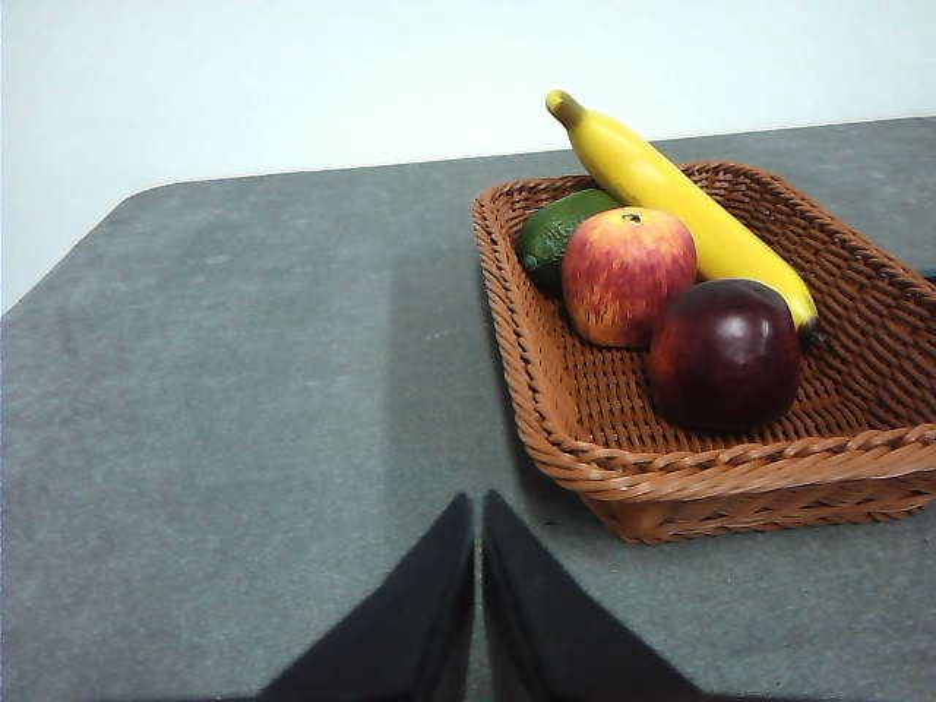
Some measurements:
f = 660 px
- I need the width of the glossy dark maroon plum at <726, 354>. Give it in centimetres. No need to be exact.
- approx. 6cm
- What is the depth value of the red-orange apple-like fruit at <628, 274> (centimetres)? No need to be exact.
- approx. 32cm
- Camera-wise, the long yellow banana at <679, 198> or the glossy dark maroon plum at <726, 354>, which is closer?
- the glossy dark maroon plum
